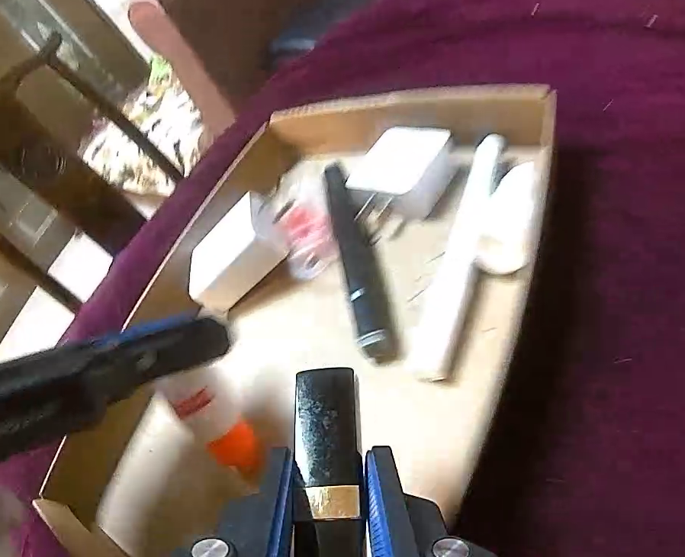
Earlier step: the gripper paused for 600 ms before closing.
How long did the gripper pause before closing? 600 ms
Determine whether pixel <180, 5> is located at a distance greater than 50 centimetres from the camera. yes
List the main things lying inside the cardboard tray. Plug adapters, black pen, white stick, orange-tipped bottle, other small items
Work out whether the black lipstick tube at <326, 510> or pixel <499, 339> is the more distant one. pixel <499, 339>
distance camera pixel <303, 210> 26.9 centimetres
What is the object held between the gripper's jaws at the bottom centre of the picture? A black tube with a gold band
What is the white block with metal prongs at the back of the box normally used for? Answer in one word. Charging
